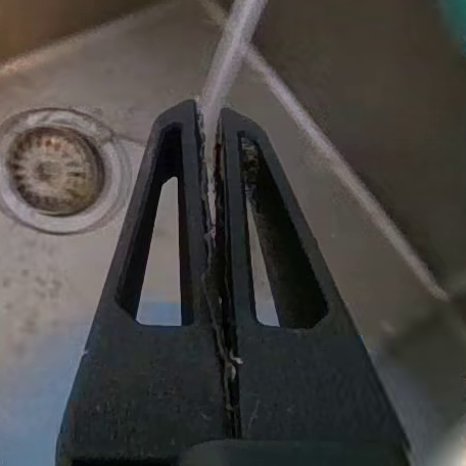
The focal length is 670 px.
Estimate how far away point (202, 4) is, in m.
0.639
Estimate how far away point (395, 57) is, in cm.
51.4
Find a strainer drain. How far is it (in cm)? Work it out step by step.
Pixel: (54, 164)
Endpoints: (56, 108), (56, 233)
Span in pixels = 233 - 108 = 125 px
Actual span ≈ 10.7 cm
Depth = focal length × actual span / span in pixels = 670 × 10.7 / 125 = 57.4 cm
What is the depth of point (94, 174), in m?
0.551
